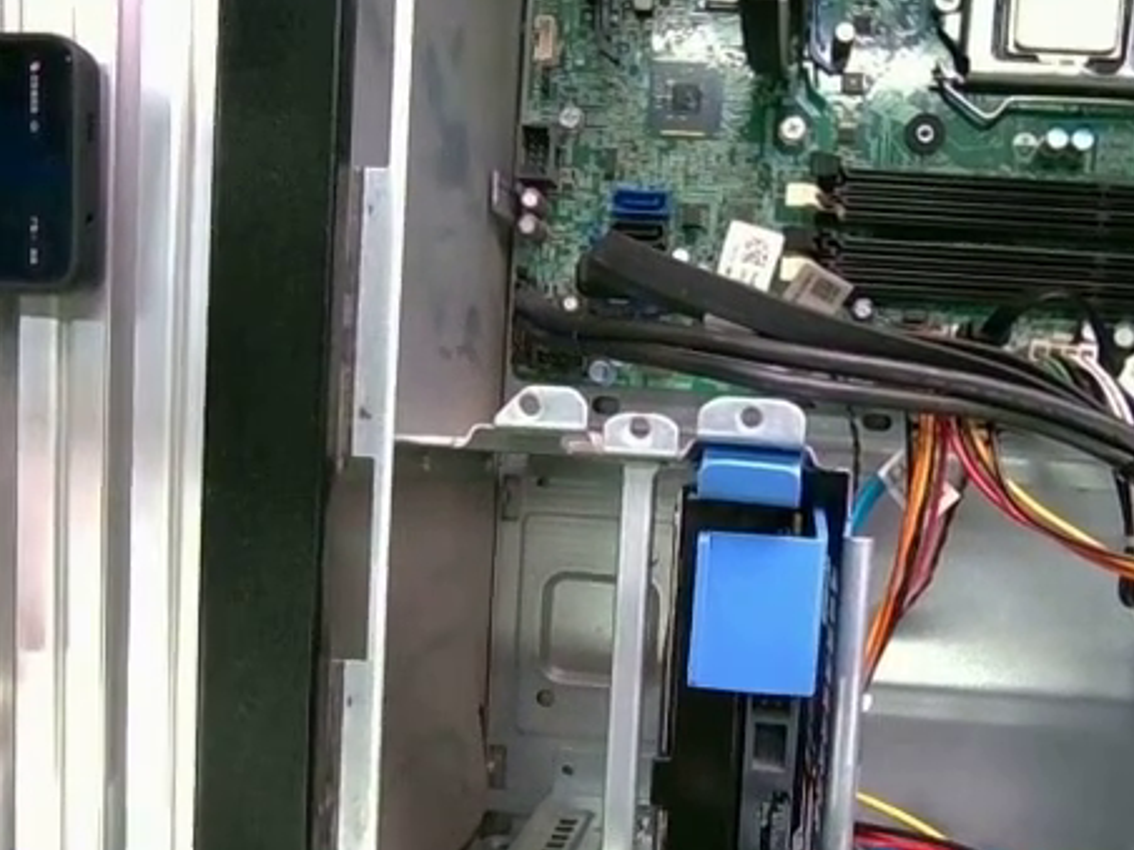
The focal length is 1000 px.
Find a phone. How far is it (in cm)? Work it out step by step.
Location: (6, 211)
Opposite edges: (6, 36), (6, 292)
Span in the image = 292 − 36 = 256 px
Physical span ≈ 7.9 cm
Depth = focal length × physical span / span in the image = 1000 × 7.9 / 256 = 30.9 cm
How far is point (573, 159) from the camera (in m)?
0.297
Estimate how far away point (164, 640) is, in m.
0.333
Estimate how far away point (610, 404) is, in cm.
31.0
